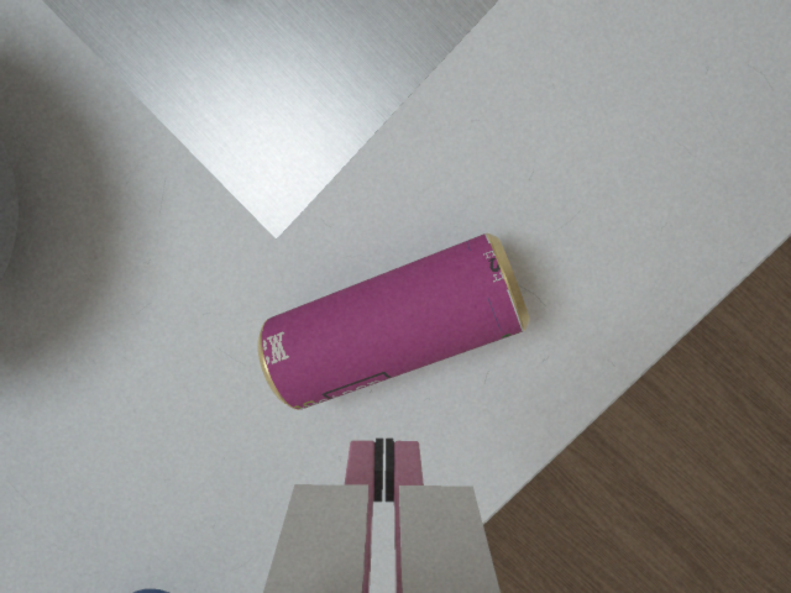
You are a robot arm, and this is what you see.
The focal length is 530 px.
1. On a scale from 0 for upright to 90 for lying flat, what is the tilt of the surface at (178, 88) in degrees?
90 degrees
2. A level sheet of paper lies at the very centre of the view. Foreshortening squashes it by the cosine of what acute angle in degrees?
11 degrees
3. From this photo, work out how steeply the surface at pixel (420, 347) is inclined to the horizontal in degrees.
29 degrees
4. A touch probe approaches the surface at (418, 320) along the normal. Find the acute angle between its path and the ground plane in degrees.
88 degrees
